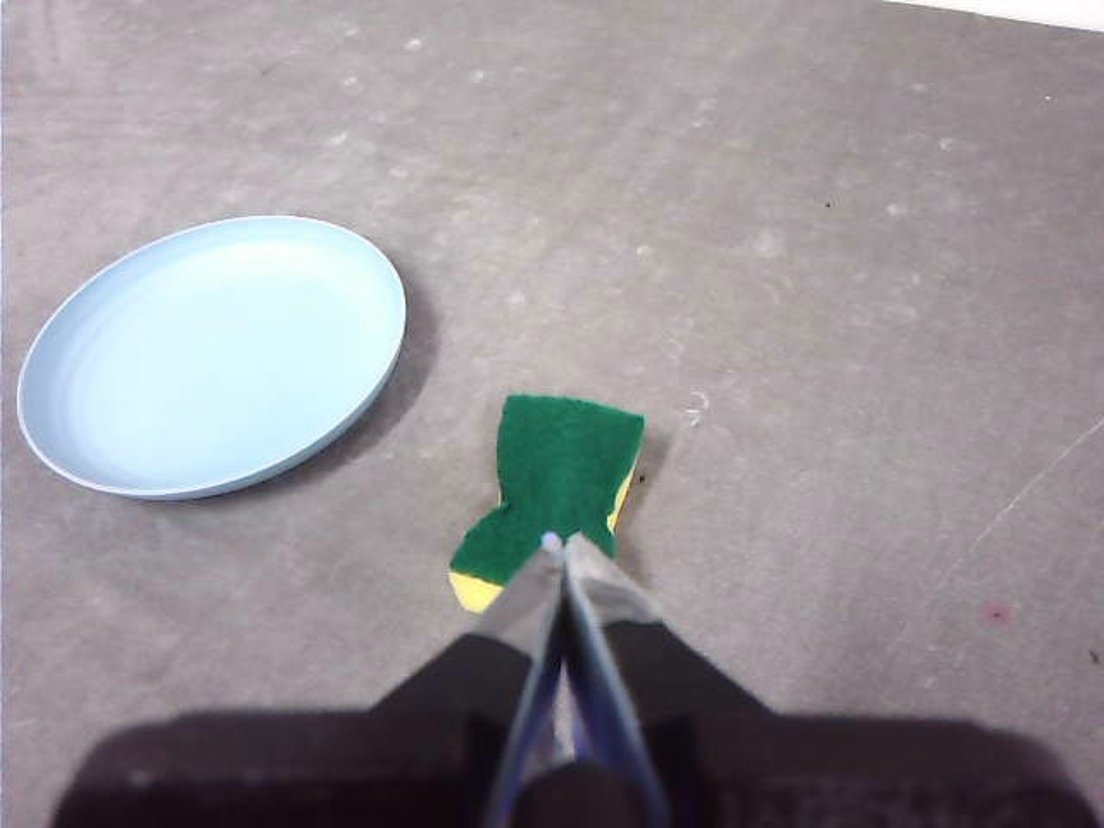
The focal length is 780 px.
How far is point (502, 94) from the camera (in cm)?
60.3
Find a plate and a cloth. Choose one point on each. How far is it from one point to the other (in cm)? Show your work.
Plate: pixel (216, 354), depth ≈ 44.0 cm
Cloth: pixel (556, 478), depth ≈ 33.7 cm
Gap in the image plane ≈ 20.2 cm
Depth gap = 44.0 − 33.7 = 10.3 cm
Total distance = √(gap in the image plane² + depth gap²) = √(20.2² + 10.3²) = 22.7 cm
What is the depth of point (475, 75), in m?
0.622
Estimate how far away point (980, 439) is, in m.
0.378
